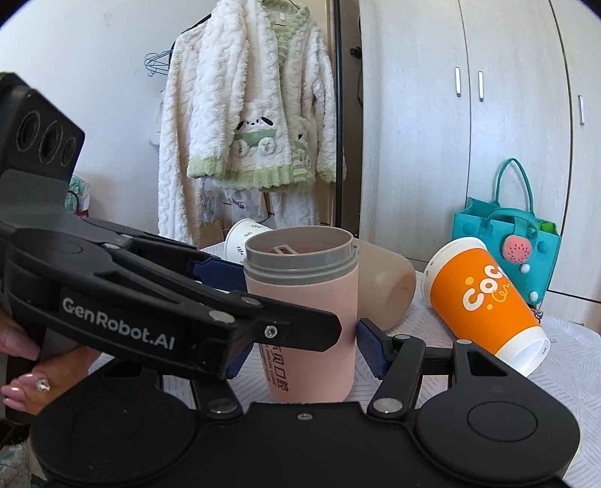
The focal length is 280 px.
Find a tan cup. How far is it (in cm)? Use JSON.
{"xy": [387, 275], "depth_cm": 23.4}
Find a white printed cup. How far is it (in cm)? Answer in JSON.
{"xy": [245, 228], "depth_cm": 35.6}
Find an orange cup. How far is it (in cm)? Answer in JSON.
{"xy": [466, 287], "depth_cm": 21.6}
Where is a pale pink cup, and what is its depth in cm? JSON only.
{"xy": [307, 266], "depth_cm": 11.5}
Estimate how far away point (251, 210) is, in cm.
130.1
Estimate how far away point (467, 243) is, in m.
0.25
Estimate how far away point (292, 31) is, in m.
0.65
